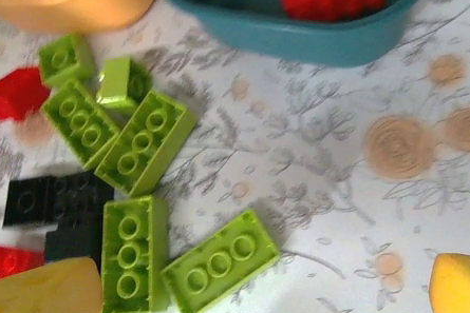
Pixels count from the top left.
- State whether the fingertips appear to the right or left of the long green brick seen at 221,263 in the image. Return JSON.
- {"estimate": "right"}
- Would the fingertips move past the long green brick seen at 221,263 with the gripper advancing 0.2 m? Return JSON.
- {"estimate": true}
